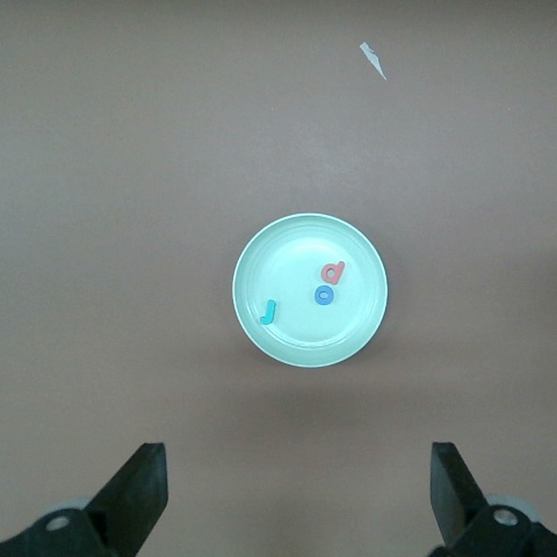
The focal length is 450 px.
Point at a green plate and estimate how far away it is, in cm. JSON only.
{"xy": [310, 269], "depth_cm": 58.9}
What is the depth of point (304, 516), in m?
0.63
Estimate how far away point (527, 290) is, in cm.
59.3
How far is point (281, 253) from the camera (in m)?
0.59
